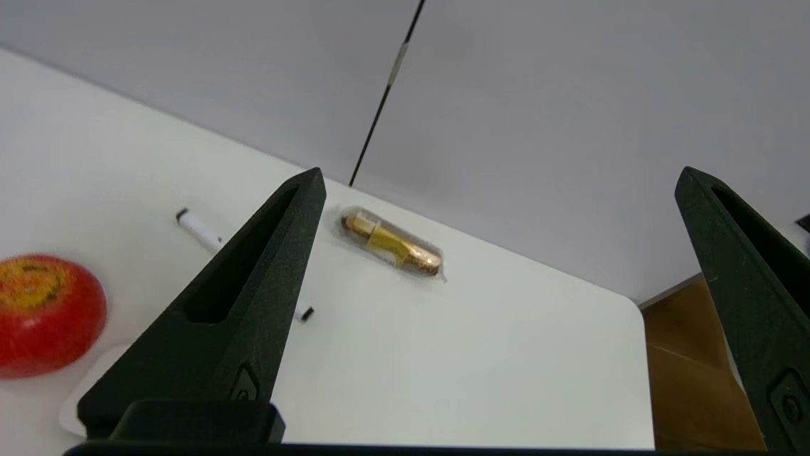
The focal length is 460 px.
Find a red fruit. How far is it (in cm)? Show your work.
Location: (52, 294)
Edge pixels: (53, 256), (53, 370)
Span in the image = 370 - 256 = 114 px
True span ≈ 7.7 cm
Depth = focal length × true span / span in the image = 460 × 7.7 / 114 = 31.1 cm
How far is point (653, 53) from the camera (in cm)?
34.2
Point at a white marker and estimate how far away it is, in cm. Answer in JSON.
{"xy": [188, 221], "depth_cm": 42.8}
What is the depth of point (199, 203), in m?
0.453
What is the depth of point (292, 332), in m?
0.421
